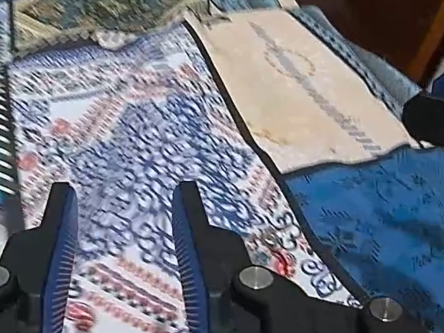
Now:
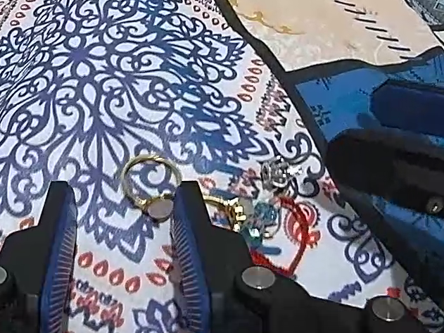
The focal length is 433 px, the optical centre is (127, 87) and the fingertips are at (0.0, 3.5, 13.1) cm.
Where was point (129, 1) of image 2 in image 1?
[178, 127]
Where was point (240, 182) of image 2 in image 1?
[247, 241]
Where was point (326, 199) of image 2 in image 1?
[301, 251]
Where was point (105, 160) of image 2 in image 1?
[167, 226]
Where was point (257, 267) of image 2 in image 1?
[255, 267]
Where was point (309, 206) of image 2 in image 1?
[289, 255]
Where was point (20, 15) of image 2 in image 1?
[100, 131]
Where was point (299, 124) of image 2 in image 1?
[286, 206]
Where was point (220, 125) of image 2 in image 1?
[235, 207]
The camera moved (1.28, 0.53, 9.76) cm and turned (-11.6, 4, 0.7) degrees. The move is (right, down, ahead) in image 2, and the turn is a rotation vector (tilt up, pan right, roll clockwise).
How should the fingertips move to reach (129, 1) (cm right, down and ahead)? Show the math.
Match in image 1: (178, 127)
Lens distortion: small
Without the rotation = (178, 127) rotated by (11.6, -4, -0.7) degrees = (147, 39)
Parallax in y = 39 − 1 = 38 px
Pixels from centre = 39 − 87 = -48 px
Depth = (focal length × move down − pixels from centre × move ahead) / parallax = (433 × 0.53 − (-48) × 9.76) / 38 = (229.49 − (-468.48)) / 38 = 697.97 / 38 = 18.4 cm
Right of the camera = (x − centre x) × depth / focal length = (129 − 127) × 18.4 / 433 = 0.1 cm
Down from the camera = (y − centre y) × depth / focal length = (1 − 87) × 18.4 / 433 = -3.7 cm
Offset = (right, down, depth) − fingertips = (0.1, -3.7, 18.4) − (0.0, 3.5, 13.1) = (0.1, -7.2, 5.3) cm
Would closing now pinch that exact spot? no
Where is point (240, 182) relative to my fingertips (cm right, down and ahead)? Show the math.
Match in image 1: (247, 241)
Lens distortion: too large to triangulate
Depth ≈ 13.5 cm
Right of the camera ≈ 3.7 cm
Down from the camera ≈ 3.1 cm
Offset = (right, down, depth) − fingertips = (3.7, 3.1, 13.5) − (0.0, 3.5, 13.1) = (3.7, -0.4, 0.4) cm
Would closing now pinch that exact spot? maybe
